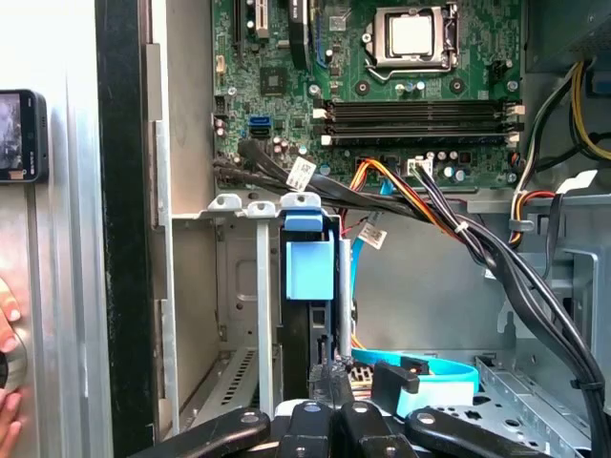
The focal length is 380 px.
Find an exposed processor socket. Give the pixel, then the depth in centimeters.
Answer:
(415, 33), 29.1 centimeters

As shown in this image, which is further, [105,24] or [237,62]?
[237,62]

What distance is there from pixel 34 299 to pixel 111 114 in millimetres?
273

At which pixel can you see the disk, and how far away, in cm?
(311, 285), 16.9 cm

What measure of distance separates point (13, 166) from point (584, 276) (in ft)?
1.555

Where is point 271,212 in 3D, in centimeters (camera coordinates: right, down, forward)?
(-1.5, -0.9, 16.8)

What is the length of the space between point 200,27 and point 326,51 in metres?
0.097

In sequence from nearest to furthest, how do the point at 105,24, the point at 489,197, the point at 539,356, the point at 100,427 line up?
the point at 105,24, the point at 539,356, the point at 489,197, the point at 100,427

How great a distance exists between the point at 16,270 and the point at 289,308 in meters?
0.301

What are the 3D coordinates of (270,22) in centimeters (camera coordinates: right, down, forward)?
(-2.8, -16.8, 29.8)

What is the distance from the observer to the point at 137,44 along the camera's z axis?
149 millimetres

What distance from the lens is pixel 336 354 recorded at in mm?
181

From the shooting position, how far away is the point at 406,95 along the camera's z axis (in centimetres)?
29.8

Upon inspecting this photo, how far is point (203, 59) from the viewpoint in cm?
28.4

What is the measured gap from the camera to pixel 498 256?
236mm

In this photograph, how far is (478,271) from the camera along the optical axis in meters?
0.324

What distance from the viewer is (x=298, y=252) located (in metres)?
0.168

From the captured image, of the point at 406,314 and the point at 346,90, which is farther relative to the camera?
the point at 406,314

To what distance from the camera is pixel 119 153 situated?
0.497ft
